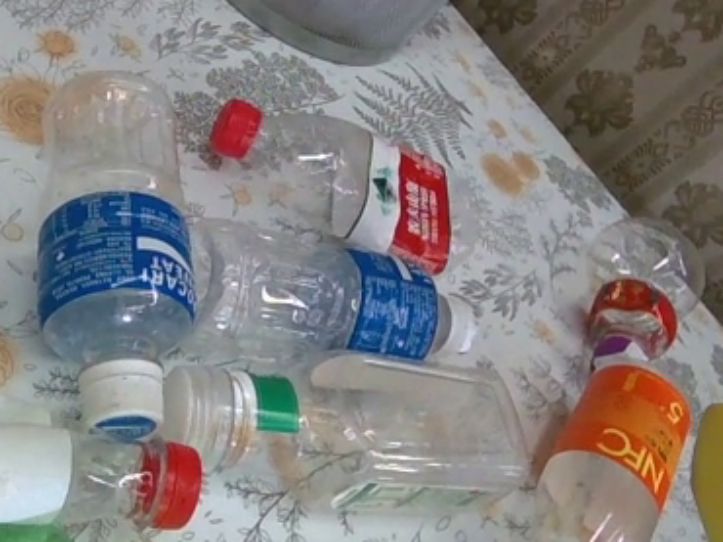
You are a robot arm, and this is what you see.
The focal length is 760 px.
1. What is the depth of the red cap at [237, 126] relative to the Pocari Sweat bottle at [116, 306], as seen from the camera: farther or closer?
farther
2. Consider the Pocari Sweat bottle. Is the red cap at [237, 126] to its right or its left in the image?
right
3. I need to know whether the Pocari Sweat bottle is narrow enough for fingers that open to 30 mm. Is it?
nope
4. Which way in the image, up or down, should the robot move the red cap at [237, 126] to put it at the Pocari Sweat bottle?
down
